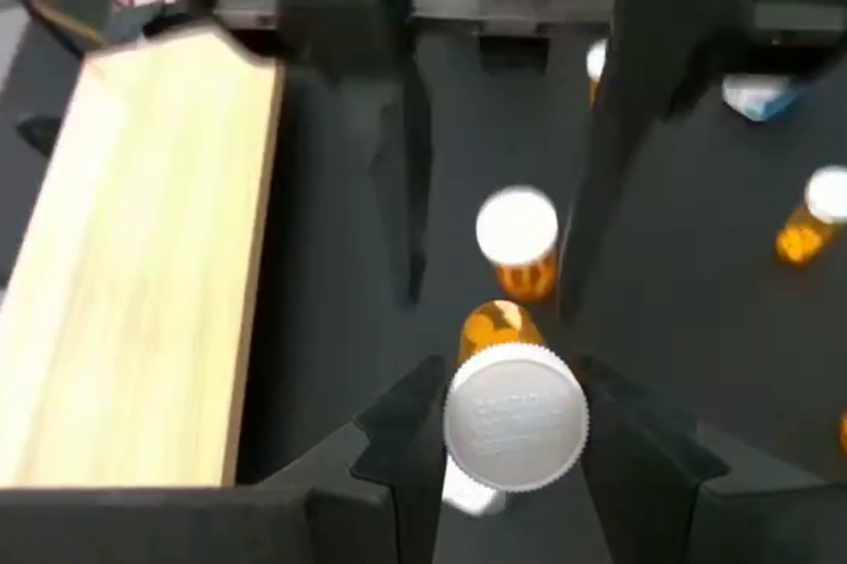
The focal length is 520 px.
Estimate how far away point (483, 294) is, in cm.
33.9
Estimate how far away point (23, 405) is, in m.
0.33
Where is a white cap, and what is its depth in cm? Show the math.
Position in the image: (515, 420)
Edge pixels: (515, 343), (515, 491)
Span in the image = 491 − 343 = 148 px
Physical span ≈ 2.5 cm
Depth = focal length × physical span / span in the image = 520 × 2.5 / 148 = 8.8 cm
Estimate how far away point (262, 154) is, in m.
0.37
